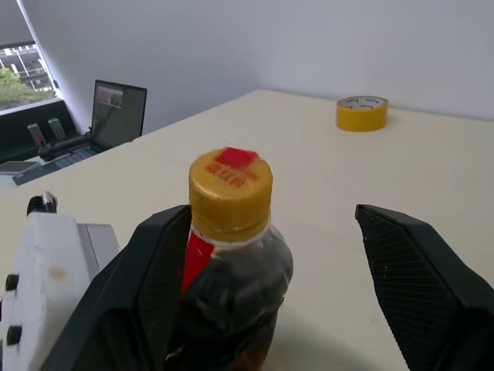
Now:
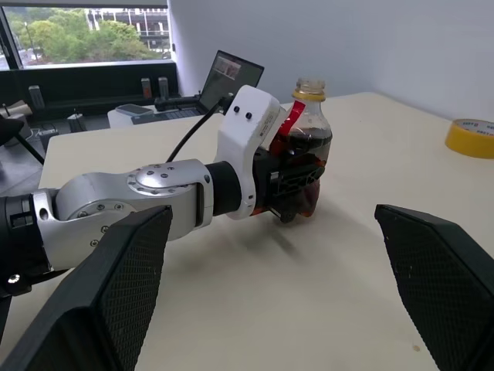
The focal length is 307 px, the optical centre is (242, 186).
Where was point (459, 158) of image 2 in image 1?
[351, 137]
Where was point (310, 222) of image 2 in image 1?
hidden
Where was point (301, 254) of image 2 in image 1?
hidden
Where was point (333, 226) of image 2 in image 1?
hidden
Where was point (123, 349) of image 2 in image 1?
on the gripper
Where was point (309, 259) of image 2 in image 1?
hidden
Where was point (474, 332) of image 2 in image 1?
on the gripper
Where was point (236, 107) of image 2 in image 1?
moved
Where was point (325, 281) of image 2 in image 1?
hidden
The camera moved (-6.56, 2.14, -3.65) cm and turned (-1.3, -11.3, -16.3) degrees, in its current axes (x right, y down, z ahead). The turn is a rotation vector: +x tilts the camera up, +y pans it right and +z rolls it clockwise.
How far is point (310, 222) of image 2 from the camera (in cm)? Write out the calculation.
Same point in image 1: hidden, so can't triangulate
Estimated depth ~ 35.9 cm
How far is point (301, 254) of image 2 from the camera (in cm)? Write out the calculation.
Same point in image 1: hidden, so can't triangulate
Estimated depth ~ 31.4 cm
